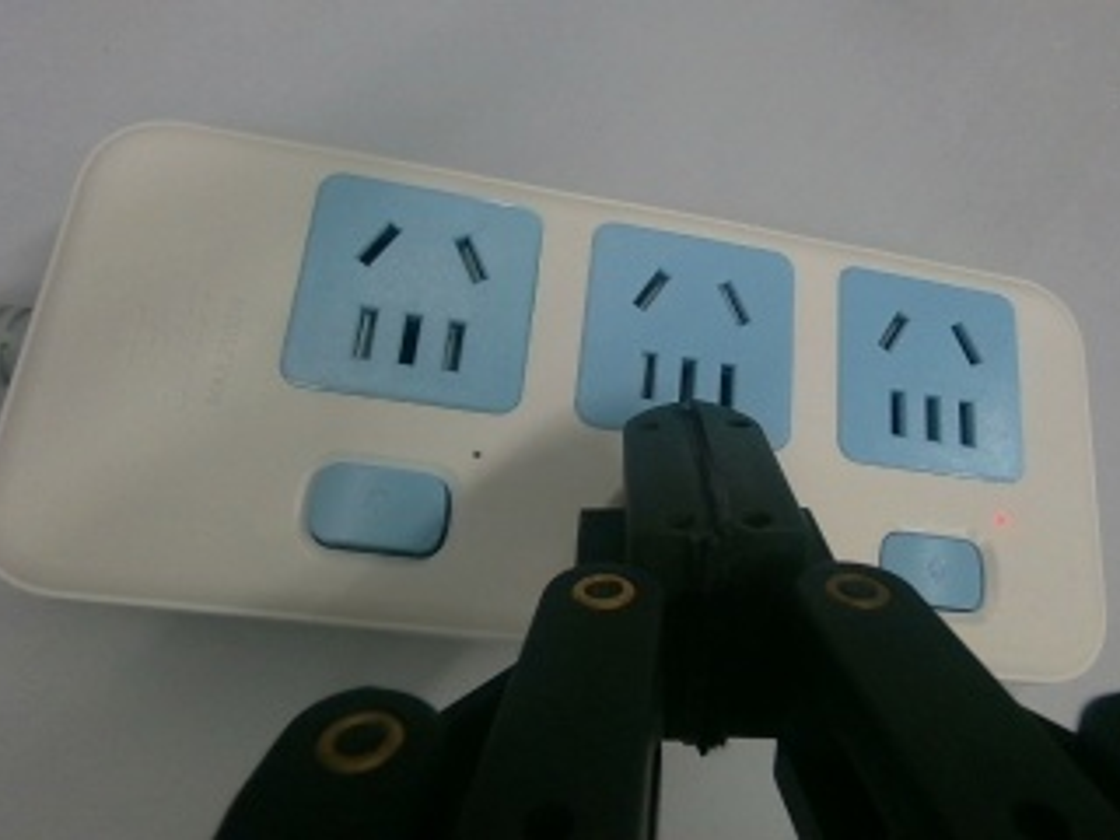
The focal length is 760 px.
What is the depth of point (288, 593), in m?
0.100
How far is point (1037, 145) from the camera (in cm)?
18.5
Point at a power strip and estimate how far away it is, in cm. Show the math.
Location: (355, 341)
Opposite edges: (27, 351), (1089, 457)
Span in pixels = √((1089 - 27)² + (457 - 351)²) = 1067 px
Actual span ≈ 16.3 cm
Depth = focal length × actual span / span in pixels = 760 × 16.3 / 1067 = 11.6 cm
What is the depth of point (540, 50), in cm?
16.3
